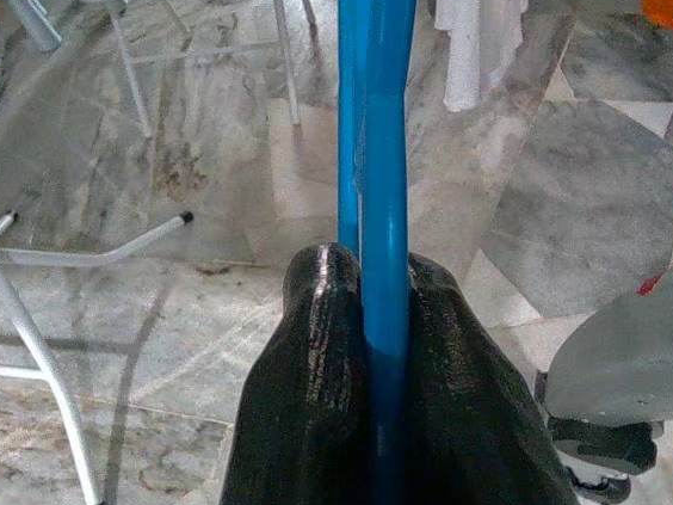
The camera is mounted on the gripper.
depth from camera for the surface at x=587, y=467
40.6 cm.
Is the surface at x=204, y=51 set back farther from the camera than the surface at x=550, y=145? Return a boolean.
True
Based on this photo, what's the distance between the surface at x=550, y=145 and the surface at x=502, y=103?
15.7 cm
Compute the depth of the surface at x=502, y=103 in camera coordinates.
Maybe 109.5 cm.
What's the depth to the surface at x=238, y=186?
106.8 cm or so.
